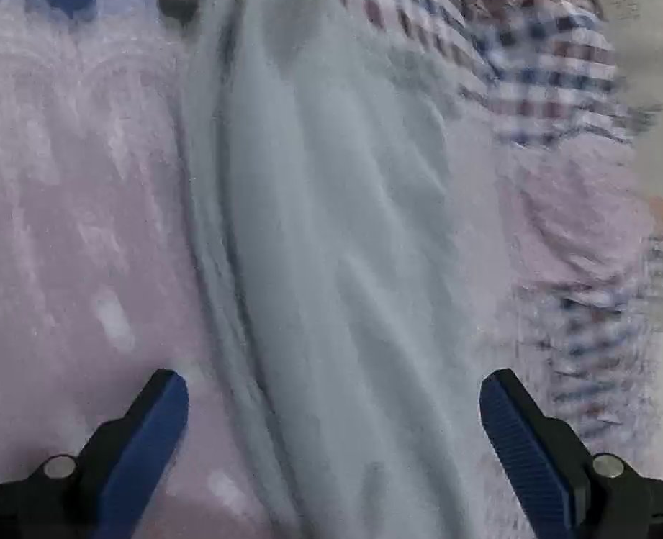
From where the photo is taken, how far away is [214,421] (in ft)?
0.44

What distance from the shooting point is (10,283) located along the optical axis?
0.271ft

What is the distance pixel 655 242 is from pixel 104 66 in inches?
36.64

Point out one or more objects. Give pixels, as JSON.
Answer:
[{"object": "pale mint-green garment", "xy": [339, 263]}]

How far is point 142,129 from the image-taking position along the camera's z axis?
11.7cm

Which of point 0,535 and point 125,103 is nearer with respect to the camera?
point 0,535

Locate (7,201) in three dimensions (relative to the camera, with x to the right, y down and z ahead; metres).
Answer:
(-0.074, -0.015, 0.082)

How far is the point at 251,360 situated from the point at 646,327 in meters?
0.85

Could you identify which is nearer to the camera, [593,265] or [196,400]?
[196,400]

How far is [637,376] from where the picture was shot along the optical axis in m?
0.71

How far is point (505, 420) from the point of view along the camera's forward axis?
97mm

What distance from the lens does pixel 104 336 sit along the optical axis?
0.10m

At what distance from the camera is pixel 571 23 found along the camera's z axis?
1.640ft

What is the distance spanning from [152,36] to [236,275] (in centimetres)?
8.2

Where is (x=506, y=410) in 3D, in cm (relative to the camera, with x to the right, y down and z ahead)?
(4.1, 3.3, 9.7)

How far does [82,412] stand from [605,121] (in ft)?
2.62

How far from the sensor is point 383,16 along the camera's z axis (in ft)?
0.96
